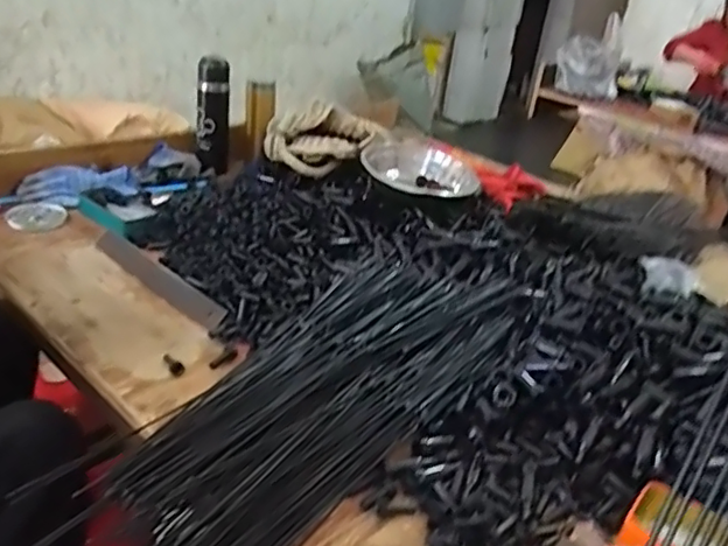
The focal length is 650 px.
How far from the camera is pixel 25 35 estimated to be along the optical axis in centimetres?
237.3

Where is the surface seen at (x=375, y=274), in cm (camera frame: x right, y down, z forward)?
(1.6, 0.3, 96.8)

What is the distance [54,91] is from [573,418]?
2.33 m

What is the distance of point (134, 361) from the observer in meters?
0.79

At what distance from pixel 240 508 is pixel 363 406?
182 mm

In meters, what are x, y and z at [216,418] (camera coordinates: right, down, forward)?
(-0.153, 0.151, 0.676)

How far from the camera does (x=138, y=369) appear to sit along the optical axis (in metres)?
0.77

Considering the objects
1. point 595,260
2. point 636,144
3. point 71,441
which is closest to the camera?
point 71,441

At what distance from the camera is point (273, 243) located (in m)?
1.03

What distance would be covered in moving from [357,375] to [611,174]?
6.362 ft

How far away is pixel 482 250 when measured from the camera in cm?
103.3

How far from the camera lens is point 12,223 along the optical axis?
104.5 cm

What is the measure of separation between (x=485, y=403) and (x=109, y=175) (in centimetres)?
81.3

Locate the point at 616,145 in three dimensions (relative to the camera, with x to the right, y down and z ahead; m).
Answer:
(0.929, -0.470, 2.396)

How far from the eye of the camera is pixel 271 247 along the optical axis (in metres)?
1.02

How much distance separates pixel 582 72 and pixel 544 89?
0.15 meters

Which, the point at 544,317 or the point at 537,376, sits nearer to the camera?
the point at 537,376

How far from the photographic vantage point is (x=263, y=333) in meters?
0.84

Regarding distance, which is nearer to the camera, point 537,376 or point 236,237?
point 537,376

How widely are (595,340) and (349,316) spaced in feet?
1.02

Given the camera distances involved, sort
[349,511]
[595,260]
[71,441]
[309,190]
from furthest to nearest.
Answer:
[309,190] → [595,260] → [71,441] → [349,511]

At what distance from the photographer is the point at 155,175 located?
126.5 cm

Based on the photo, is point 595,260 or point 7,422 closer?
point 7,422
